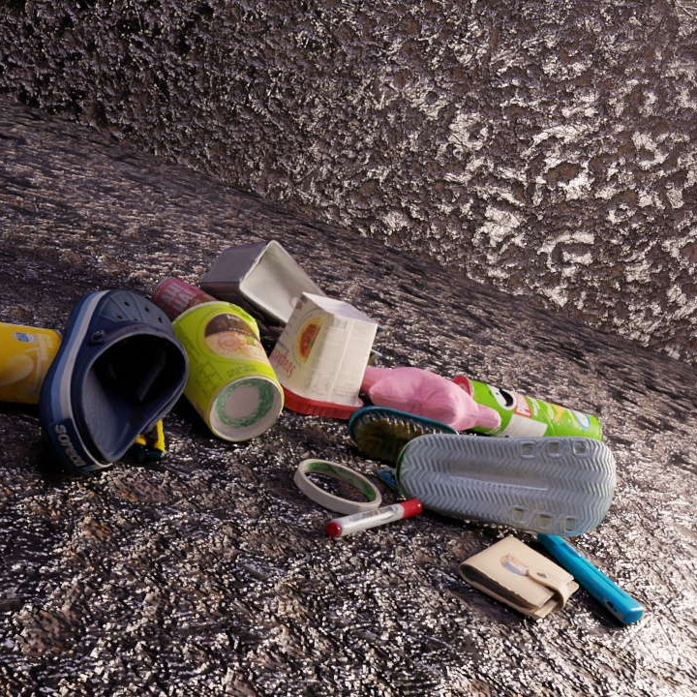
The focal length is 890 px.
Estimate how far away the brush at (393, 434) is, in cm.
101.5
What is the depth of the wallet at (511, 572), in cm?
80.8
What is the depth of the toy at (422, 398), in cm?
113.6
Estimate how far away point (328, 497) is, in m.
0.85
